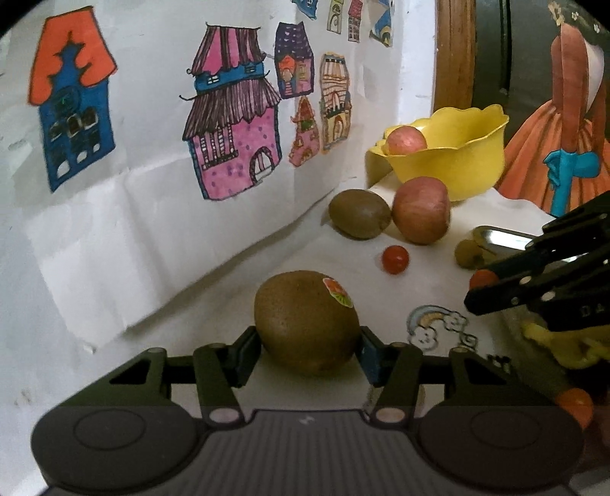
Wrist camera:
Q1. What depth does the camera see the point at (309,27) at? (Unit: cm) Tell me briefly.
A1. The point at (309,27) appears at a camera distance of 17.6 cm.

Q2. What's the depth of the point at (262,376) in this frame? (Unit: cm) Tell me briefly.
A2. The distance between the lens and the point at (262,376) is 15.4 cm.

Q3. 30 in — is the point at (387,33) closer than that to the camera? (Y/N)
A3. Y

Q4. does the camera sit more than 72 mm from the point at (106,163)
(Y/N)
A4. Y

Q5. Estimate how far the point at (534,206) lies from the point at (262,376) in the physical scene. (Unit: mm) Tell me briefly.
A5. The point at (262,376) and the point at (534,206) are 554 mm apart.

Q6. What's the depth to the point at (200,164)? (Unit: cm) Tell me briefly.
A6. The point at (200,164) has a depth from the camera of 14.6 cm.

